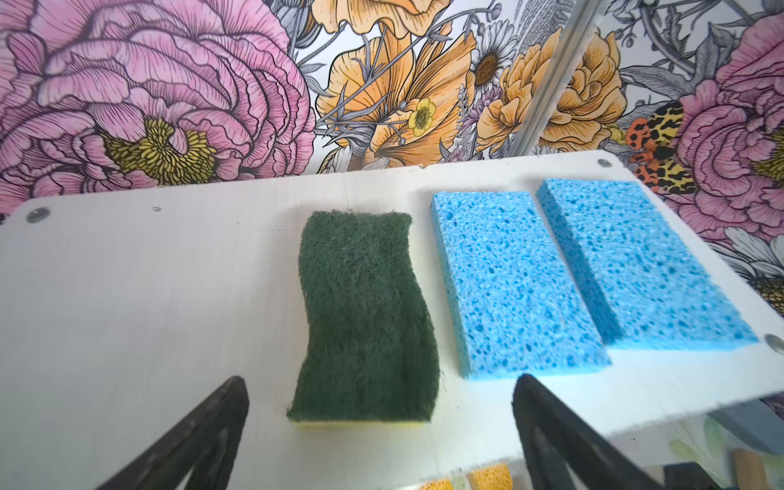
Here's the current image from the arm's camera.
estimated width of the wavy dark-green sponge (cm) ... 6
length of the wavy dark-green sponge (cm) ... 10
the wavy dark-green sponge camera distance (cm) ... 14
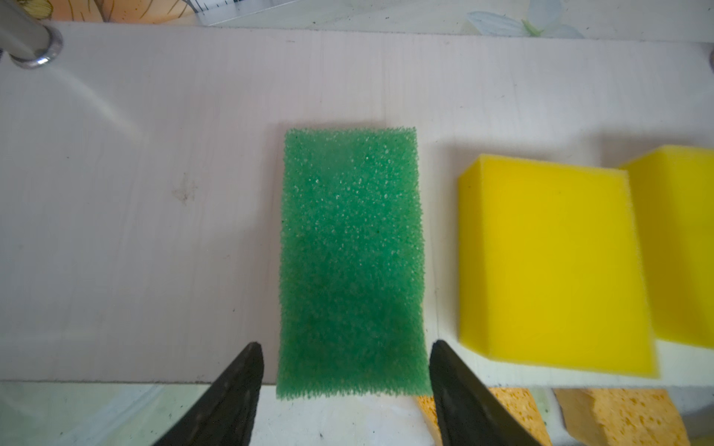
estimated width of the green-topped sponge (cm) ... 7
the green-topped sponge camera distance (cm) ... 11
